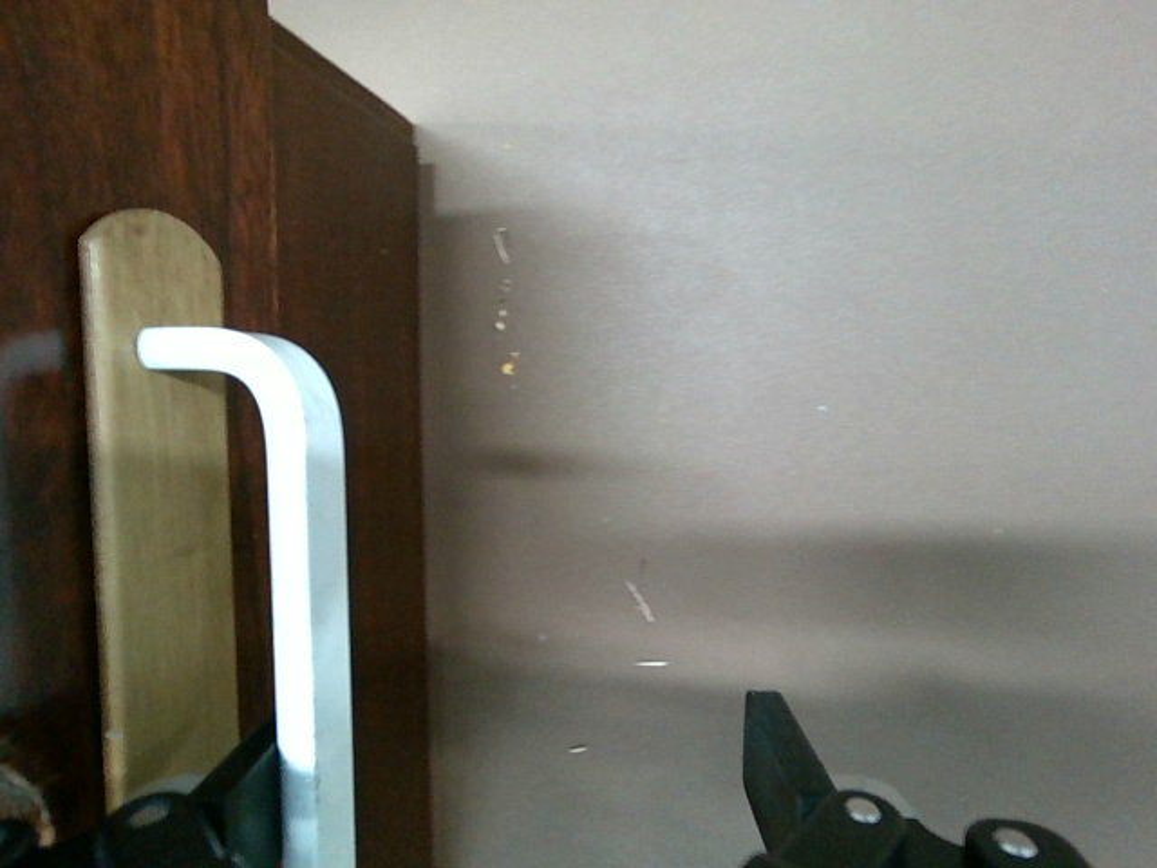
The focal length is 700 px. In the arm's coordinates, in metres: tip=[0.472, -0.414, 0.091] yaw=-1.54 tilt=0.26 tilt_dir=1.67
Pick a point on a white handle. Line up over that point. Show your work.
White handle: pixel (291, 387)
Where the gripper would land: (629, 577)
Offset right in the image ≈ -0.027 m
Offset up in the image ≈ 0.077 m
Image right, in the arm's axes = (cos(yaw), sin(yaw)) = (cos(-1.54), sin(-1.54)) = (0.031, -1.000)
Image up, in the arm's axes = (-sin(yaw), cos(yaw)) = (1.000, 0.031)
Move = offset right × image right + offset up × image up = -0.027 × (0.031, -1.000) + 0.077 × (1.000, 0.031) = (0.076, 0.029) m
Target = tip + move = (0.472, -0.414) + (0.076, 0.029) = (0.548, -0.385) m
Length of the move = √(0.076² + 0.029²) = 0.081 m
Lined up to begin with (within 0.02 m)? 0.081 ≥ 0.02, so no
